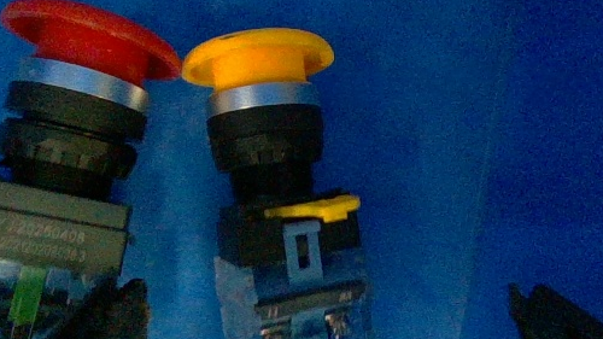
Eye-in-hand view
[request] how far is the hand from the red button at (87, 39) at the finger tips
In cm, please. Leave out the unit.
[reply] 8.2
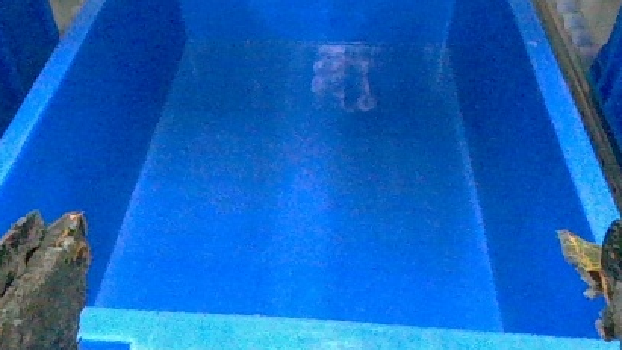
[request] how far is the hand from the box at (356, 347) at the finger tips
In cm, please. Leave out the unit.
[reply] 17.9
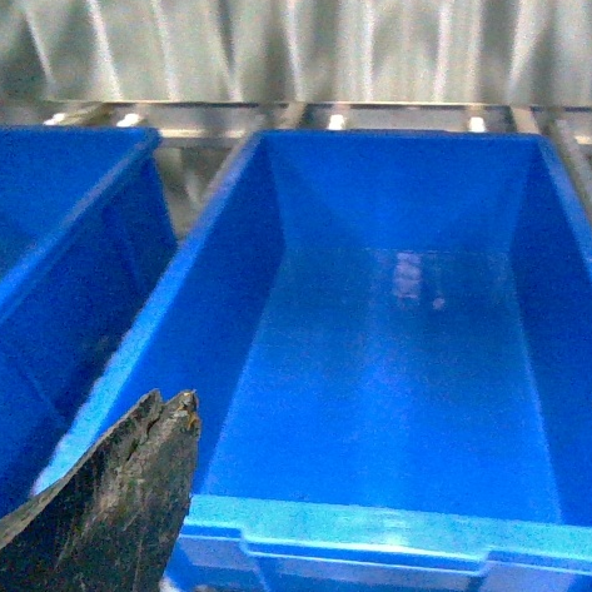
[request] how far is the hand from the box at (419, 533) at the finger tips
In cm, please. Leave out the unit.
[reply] 15.7
